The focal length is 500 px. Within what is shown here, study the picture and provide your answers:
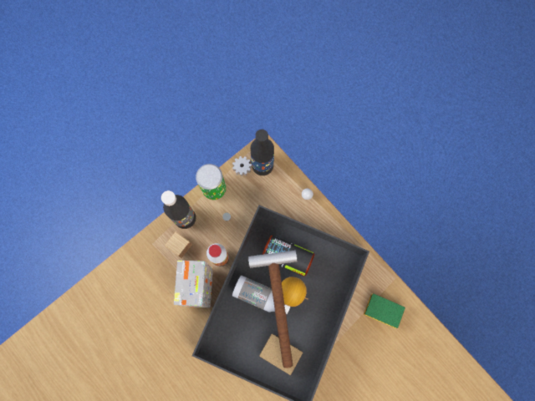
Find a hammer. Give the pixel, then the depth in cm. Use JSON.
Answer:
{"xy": [277, 296], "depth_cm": 117.2}

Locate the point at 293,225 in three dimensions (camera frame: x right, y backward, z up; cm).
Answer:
(6.9, -131.1, -6.4)

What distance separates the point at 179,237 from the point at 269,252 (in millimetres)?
235

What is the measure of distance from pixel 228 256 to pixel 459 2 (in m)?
2.004

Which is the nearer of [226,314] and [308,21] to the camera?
[226,314]

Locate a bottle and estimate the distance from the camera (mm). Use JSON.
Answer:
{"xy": [178, 210], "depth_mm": 1175}

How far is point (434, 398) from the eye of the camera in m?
1.237

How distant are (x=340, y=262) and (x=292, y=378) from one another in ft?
1.032

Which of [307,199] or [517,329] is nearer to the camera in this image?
[307,199]

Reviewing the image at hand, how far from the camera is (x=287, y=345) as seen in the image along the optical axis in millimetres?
1193

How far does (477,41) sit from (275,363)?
202.1cm

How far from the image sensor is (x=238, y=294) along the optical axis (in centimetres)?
124.3

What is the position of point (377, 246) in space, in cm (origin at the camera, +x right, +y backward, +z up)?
(49.4, -225.8, -20.9)

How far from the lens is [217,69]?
96.89 inches

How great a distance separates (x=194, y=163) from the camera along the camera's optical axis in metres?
2.350

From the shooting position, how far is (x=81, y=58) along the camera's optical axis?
2.475 meters

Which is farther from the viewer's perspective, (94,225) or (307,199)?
(94,225)

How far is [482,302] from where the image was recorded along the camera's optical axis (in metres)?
2.201

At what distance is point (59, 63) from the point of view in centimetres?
247.0
